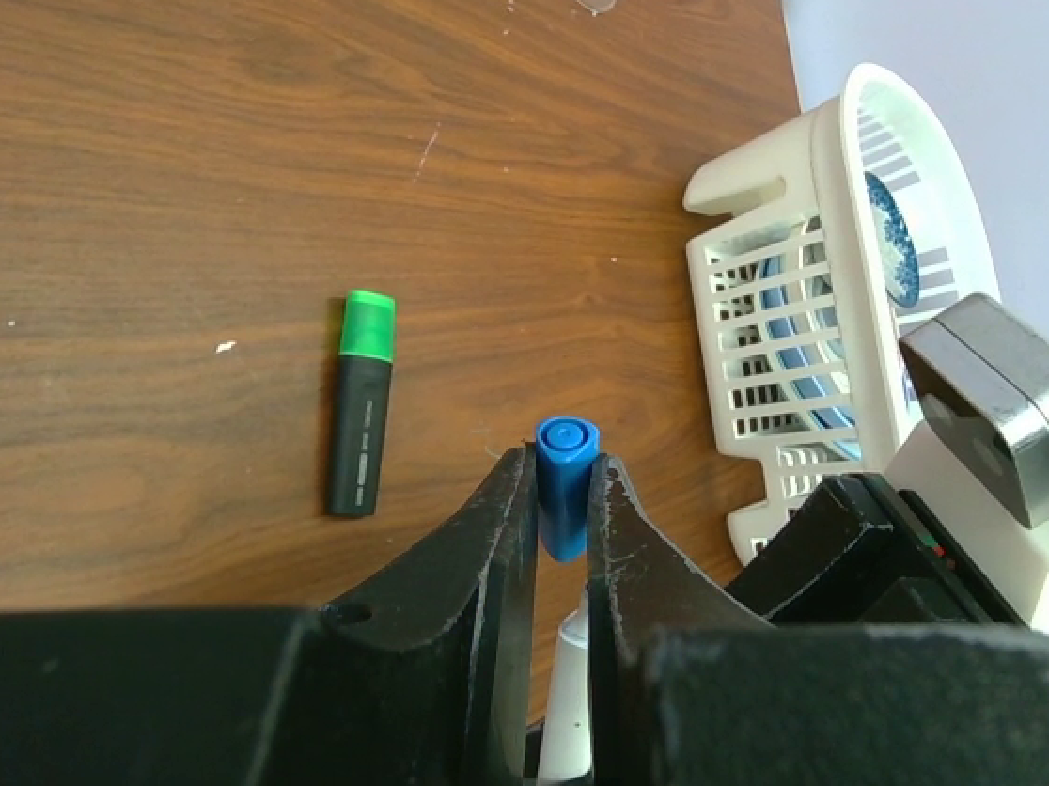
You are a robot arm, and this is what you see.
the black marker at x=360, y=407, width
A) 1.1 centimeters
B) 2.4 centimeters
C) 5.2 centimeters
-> B
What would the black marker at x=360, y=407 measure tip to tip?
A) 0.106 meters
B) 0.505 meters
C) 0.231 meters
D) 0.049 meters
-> A
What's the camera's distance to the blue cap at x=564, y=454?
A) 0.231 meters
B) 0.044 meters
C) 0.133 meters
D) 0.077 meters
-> C
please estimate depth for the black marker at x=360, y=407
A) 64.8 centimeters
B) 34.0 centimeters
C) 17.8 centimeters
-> B
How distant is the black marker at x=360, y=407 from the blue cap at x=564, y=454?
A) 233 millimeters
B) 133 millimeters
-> A
